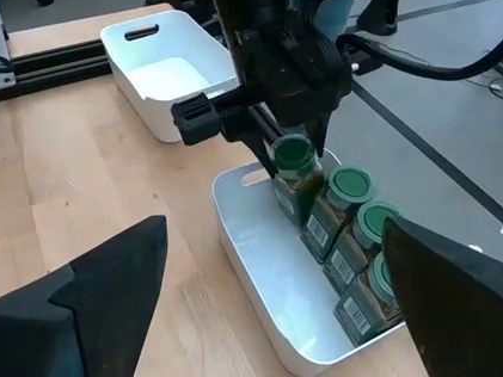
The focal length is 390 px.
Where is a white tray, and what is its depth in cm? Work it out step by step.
Position in the image: (293, 295)
Opposite edges: (214, 200), (352, 354)
Size in the image = sqrt((352 - 214)**2 + (354 - 200)**2) = 207 px
Real size ~ 19.5 cm
Distance from the camera = focal length * real size / size in the image = 390 * 19.5 / 207 = 36.7 cm
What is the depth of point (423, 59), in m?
2.158
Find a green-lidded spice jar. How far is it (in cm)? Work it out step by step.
Position in the image: (347, 191)
Opposite edges: (316, 197), (348, 221)
Size in the image = sqrt((348 - 316)**2 + (221 - 197)**2) = 40 px
Real size ~ 3.8 cm
Distance from the camera = focal length * real size / size in the image = 390 * 3.8 / 40 = 37.0 cm
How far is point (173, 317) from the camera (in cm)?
36.8
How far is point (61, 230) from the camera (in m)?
0.424
